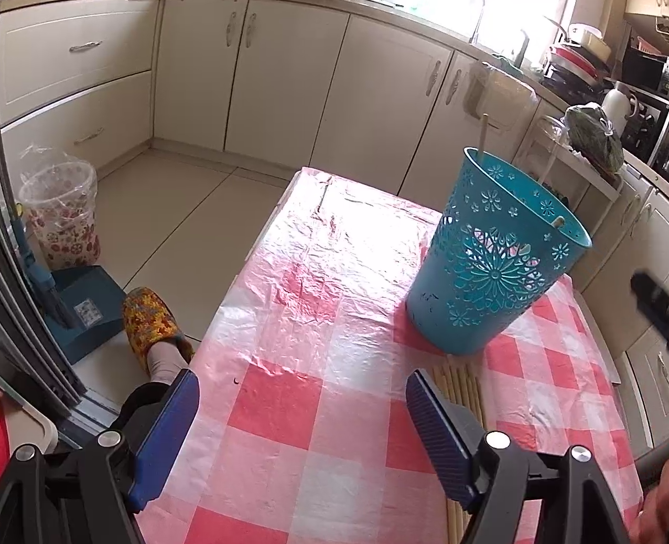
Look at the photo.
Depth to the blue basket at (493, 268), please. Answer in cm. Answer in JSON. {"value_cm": 22.1}
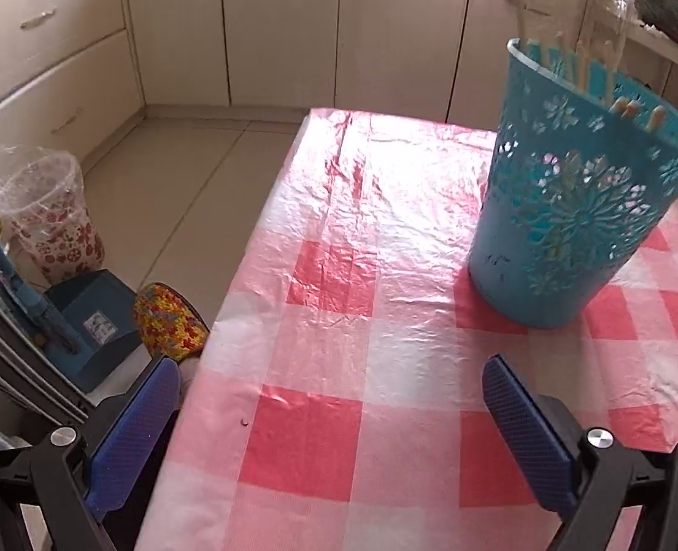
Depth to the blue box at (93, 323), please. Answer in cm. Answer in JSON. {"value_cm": 67.9}
